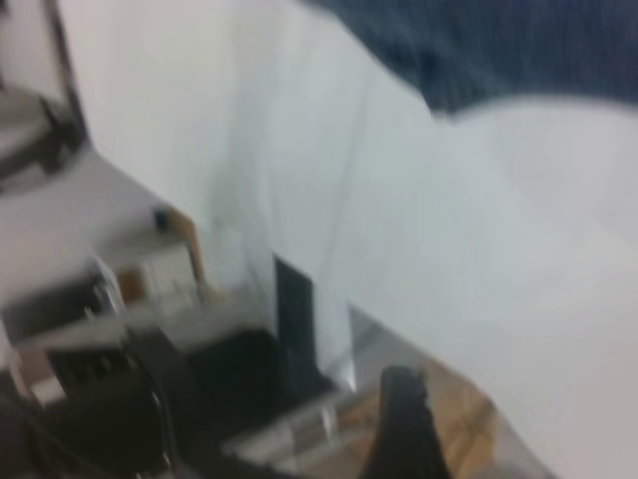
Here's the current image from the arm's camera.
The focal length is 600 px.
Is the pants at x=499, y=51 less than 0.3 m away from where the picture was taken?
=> Yep
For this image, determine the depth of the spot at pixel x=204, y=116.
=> 0.517 m
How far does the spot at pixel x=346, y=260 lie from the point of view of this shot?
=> 0.400 m
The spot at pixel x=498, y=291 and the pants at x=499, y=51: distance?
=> 0.120 m
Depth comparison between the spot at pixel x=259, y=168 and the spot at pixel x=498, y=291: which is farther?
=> The spot at pixel x=259, y=168
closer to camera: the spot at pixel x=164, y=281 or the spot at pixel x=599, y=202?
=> The spot at pixel x=599, y=202
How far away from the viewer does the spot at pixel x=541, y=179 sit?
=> 0.248 m
